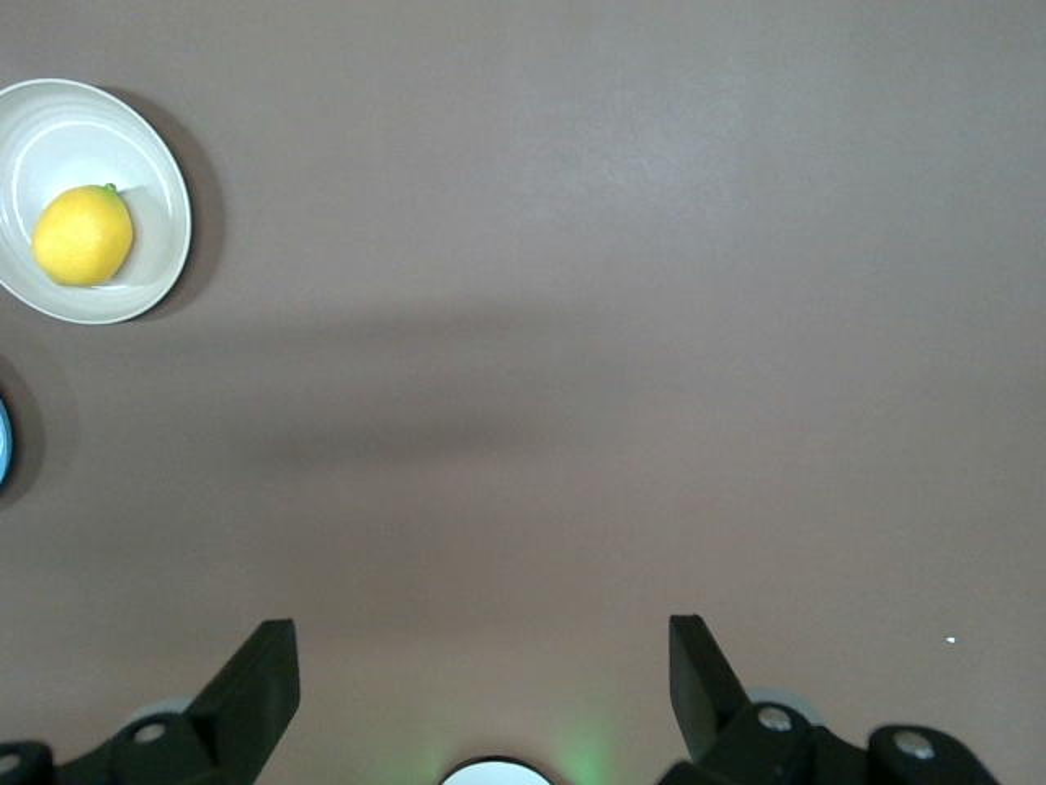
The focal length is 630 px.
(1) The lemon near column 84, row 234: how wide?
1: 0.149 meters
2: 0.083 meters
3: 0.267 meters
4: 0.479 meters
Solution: 2: 0.083 meters
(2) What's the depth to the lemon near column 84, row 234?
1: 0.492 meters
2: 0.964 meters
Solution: 1: 0.492 meters
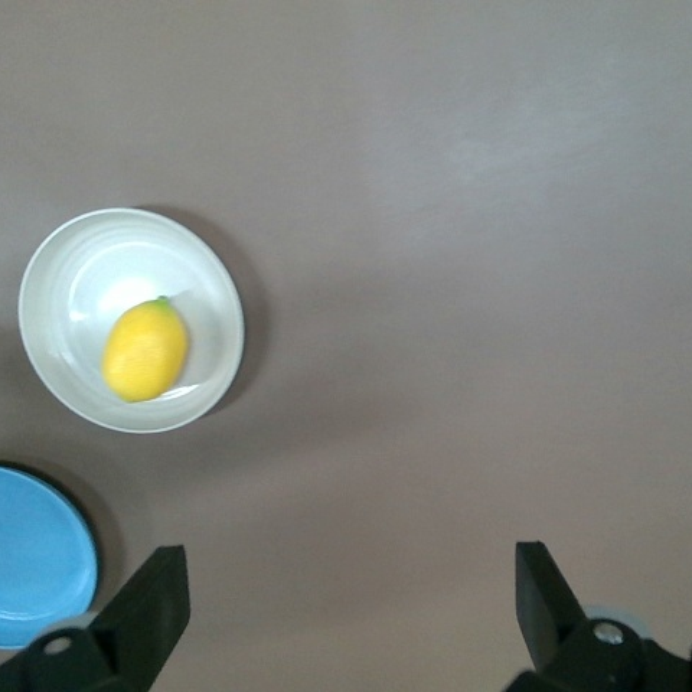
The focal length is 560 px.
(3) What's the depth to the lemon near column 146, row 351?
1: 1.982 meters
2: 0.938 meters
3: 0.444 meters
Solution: 3: 0.444 meters
